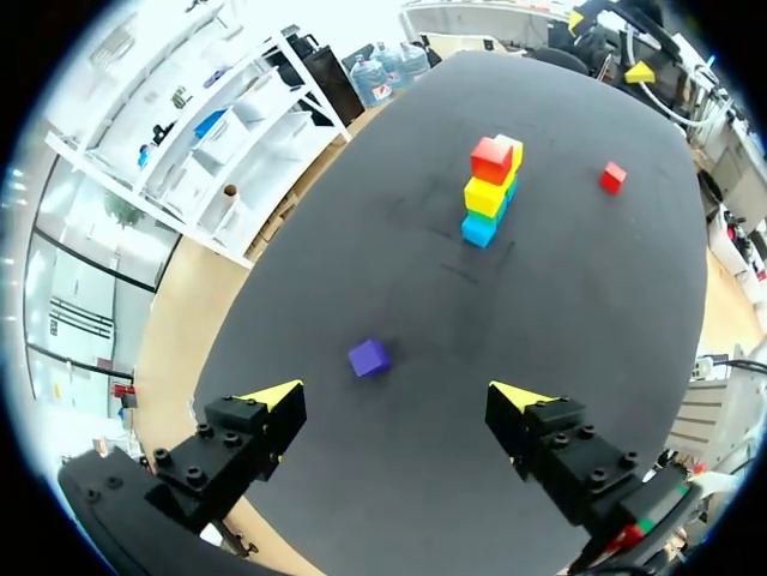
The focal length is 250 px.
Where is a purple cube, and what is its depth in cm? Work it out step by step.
Pixel: (368, 357)
Edges: (364, 342), (375, 374)
Size in pixels = √((375 − 364)² + (374 − 342)²) = 34 px
True size ≈ 3.5 cm
Depth = focal length × true size / size in pixels = 250 × 3.5 / 34 = 25.7 cm
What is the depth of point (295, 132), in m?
1.243
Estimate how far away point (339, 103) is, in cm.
147.0
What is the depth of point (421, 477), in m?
0.225
